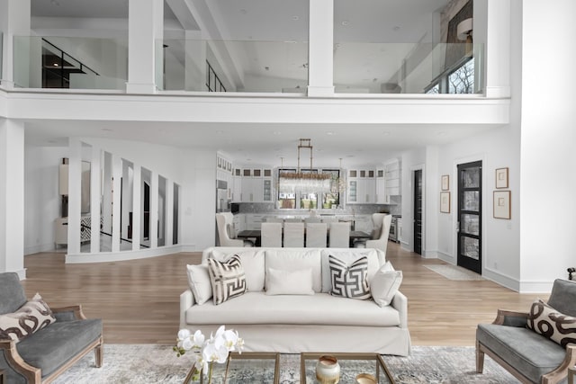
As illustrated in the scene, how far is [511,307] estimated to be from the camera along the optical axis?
13.8 feet

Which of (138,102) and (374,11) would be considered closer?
(138,102)

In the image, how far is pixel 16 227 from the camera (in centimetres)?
541

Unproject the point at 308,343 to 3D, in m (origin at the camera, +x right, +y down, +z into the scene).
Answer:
(0.17, 1.28, 2.82)

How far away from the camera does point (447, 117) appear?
5.19 m

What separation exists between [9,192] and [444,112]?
22.8 feet

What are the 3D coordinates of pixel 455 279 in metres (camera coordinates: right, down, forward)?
(2.80, 1.46, 5.57)

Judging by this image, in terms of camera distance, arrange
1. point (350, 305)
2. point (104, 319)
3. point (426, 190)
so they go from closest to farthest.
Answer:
point (350, 305) < point (104, 319) < point (426, 190)

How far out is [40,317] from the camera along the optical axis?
2.42 m

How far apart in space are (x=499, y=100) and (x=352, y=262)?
3.81 metres

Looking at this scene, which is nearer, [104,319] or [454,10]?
[104,319]

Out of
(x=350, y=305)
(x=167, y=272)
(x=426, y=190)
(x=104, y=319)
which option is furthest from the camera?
(x=426, y=190)

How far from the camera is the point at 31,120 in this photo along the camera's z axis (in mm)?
5270

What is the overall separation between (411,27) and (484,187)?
4089mm

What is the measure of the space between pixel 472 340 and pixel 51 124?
669cm

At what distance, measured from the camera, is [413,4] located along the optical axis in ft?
21.9

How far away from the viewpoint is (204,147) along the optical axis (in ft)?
26.5

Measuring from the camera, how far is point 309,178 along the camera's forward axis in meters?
7.66

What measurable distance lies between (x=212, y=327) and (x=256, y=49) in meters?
4.24

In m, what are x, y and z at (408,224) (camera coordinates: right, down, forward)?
(3.13, 0.84, 8.69)

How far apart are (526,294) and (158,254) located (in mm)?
6956

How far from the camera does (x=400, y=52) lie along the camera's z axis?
5520 mm

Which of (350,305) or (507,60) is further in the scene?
(507,60)
